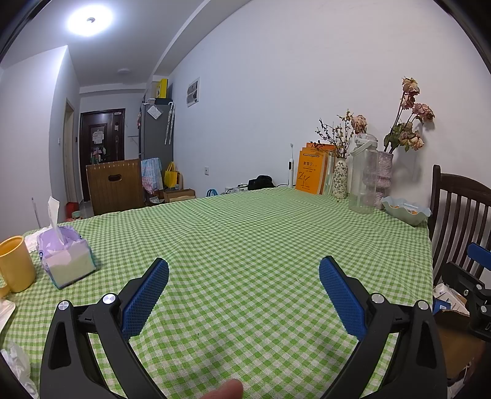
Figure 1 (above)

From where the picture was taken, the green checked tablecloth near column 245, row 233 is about 17.1 inches away.
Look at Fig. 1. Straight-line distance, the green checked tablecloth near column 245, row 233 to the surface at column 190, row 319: 10.4 inches.
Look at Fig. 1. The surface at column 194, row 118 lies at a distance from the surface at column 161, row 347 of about 93.3 inches.
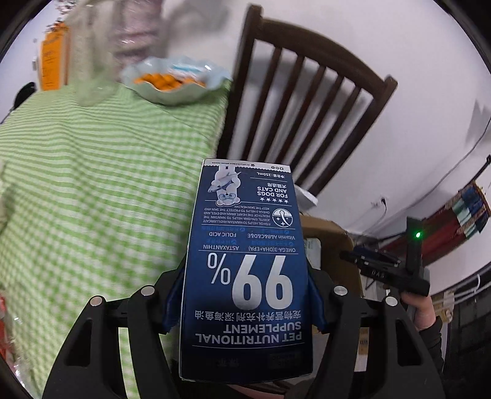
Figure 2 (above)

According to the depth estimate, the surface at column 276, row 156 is 20.7 inches from the camera.
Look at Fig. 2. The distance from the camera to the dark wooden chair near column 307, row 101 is 15.2 inches.
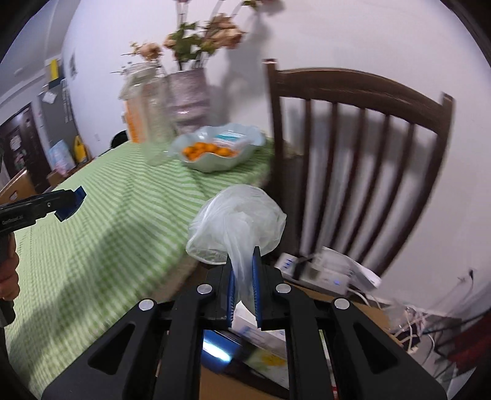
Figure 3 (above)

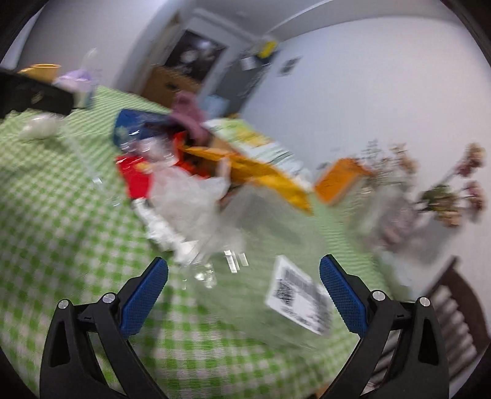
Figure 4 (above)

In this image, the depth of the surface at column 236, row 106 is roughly 109.6 inches.
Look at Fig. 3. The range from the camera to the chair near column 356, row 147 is 12.4 inches.
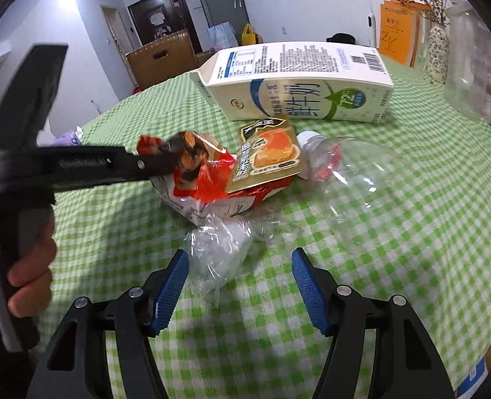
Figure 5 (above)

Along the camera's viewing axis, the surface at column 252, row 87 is 7.2 inches out.
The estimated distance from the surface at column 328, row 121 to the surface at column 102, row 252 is 11.3 inches.
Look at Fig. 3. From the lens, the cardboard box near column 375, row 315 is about 9.3 inches away.
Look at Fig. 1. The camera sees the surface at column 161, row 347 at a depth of 5.6 inches.
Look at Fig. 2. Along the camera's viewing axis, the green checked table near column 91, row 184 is 6.9 inches out.
